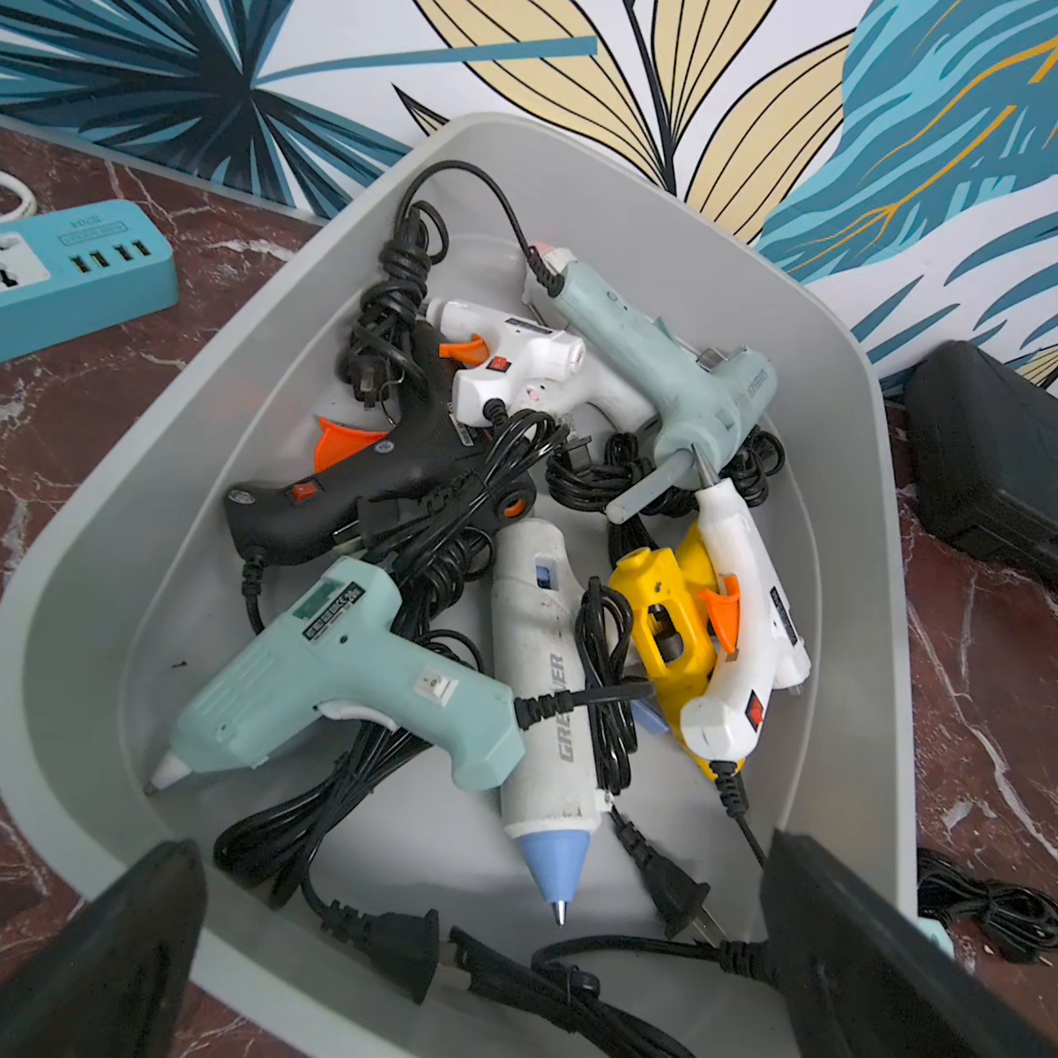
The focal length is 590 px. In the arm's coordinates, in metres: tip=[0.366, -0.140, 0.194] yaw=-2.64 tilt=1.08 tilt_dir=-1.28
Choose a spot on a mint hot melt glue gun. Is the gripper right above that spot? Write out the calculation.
Mint hot melt glue gun: at (328, 663)
Going straight down, the gripper lands at: (323, 904)
Gap right in the picture ~ -0.014 m
Gap up in the picture ~ 0.073 m
Picture right, in the arm's axes = (cos(yaw), sin(yaw)) = (cos(-2.64), sin(-2.64)) = (-0.877, -0.481)
Picture up, in the arm's axes = (-sin(yaw), cos(yaw)) = (0.481, -0.877)
Move = gap right * picture right + gap up * picture up = -0.014 * (-0.877, -0.481) + 0.073 * (0.481, -0.877) = (0.047, -0.057) m
New position = tip + move = (0.366, -0.140) + (0.047, -0.057) = (0.413, -0.197) m
Length of the move = sqrt(0.047**2 + (-0.057)**2) = 0.074 m
Lined up (within 0.02 m)? 0.074 >= 0.02, so no
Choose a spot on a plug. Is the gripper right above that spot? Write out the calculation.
Plug: at (674, 890)
Going straight down, the gripper lands at: (323, 904)
Gap right in the picture ~ 0.156 m
Gap up in the picture ~ 0.007 m
Picture right, in the arm's axes = (cos(yaw), sin(yaw)) = (cos(-2.64), sin(-2.64)) = (-0.877, -0.481)
Picture up, in the arm's axes = (-sin(yaw), cos(yaw)) = (0.481, -0.877)
Move = gap right * picture right + gap up * picture up = 0.156 * (-0.877, -0.481) + 0.007 * (0.481, -0.877) = (-0.133, -0.081) m
New position = tip + move = (0.366, -0.140) + (-0.133, -0.081) = (0.233, -0.221) m
Length of the move = sqrt((-0.133)**2 + (-0.081)**2) = 0.156 m
Lined up (within 0.02 m)? 0.156 >= 0.02, so no
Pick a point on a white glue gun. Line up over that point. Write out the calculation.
White glue gun: at (527, 365)
Going straight down, the gripper lands at: (323, 904)
Gap right in the picture ~ 0.068 m
Gap up in the picture ~ 0.236 m
Picture right, in the arm's axes = (cos(yaw), sin(yaw)) = (cos(-2.64), sin(-2.64)) = (-0.877, -0.481)
Picture up, in the arm's axes = (-sin(yaw), cos(yaw)) = (0.481, -0.877)
Move = gap right * picture right + gap up * picture up = 0.068 * (-0.877, -0.481) + 0.236 * (0.481, -0.877) = (0.054, -0.240) m
New position = tip + move = (0.366, -0.140) + (0.054, -0.240) = (0.420, -0.380) m
Length of the move = sqrt(0.054**2 + (-0.240)**2) = 0.246 m
Lined up before moving (within 0.02 m)? 0.246 >= 0.02, so no
